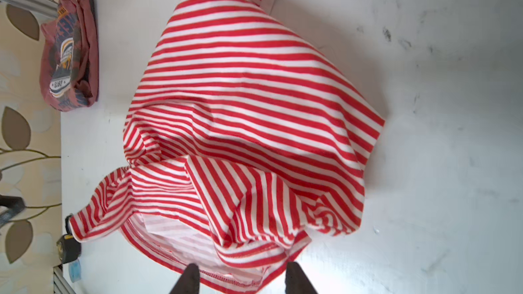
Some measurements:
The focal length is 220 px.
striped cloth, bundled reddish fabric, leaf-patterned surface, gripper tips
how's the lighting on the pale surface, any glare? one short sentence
The lighting is fairly soft and even, with no harsh glare.
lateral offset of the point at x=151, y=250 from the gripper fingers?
122 millimetres left.
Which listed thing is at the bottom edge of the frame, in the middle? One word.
gripper
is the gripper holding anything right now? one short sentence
No, its dark tips are apart with nothing gripped between them.
